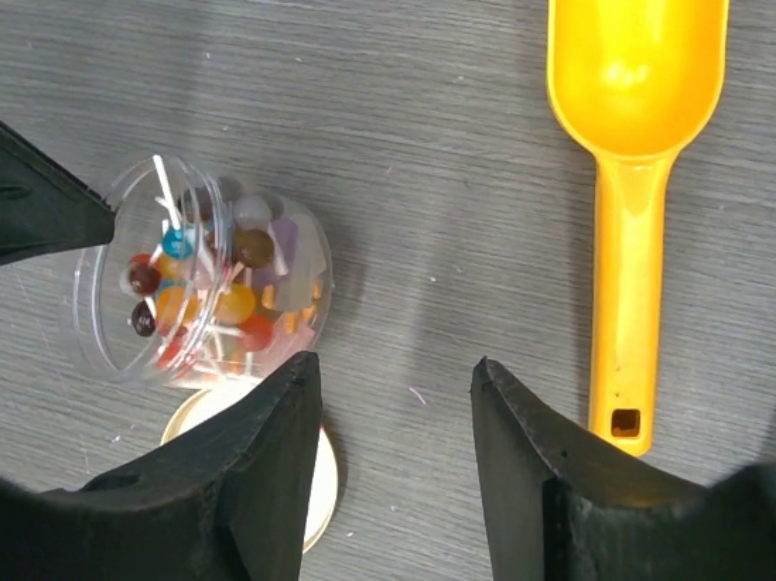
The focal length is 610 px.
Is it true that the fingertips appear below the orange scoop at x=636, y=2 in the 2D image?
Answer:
yes
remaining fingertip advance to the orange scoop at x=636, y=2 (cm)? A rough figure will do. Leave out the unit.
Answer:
12
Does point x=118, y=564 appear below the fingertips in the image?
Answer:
yes
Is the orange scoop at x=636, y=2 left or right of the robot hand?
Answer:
right
